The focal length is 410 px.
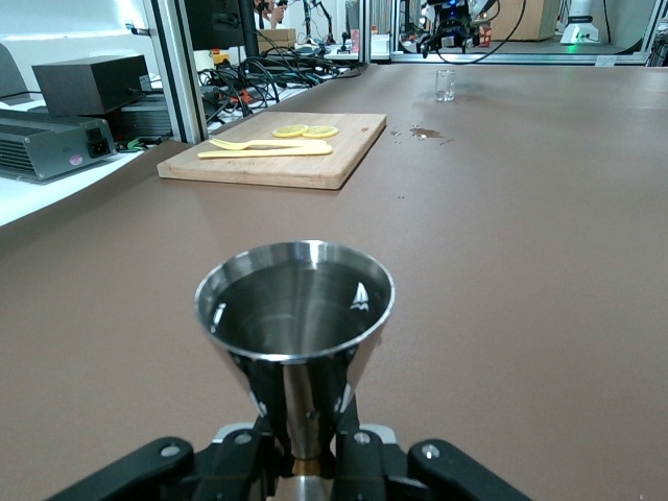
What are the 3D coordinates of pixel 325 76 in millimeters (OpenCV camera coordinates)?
(-44, -620, 1404)

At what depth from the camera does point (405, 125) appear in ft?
2.379

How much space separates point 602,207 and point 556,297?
0.627 feet

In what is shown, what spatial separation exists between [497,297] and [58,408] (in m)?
0.270

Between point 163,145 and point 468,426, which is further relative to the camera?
point 163,145

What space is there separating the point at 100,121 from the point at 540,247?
59.2cm

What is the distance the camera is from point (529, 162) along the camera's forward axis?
53.4 cm

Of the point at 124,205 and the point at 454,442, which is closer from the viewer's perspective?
the point at 454,442

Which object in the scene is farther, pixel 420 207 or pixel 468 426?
pixel 420 207

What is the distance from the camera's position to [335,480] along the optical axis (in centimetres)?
9.2

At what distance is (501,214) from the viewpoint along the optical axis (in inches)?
15.64

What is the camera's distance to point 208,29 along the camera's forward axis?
1137mm

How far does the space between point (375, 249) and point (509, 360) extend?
0.145 m

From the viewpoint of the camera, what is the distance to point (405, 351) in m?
0.238

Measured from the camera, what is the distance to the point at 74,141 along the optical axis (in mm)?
544

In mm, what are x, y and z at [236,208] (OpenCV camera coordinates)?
(-106, -49, 424)

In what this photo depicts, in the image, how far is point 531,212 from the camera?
1.307ft

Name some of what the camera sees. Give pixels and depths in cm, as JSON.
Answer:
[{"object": "steel jigger", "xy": [295, 313], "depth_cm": 11.7}]
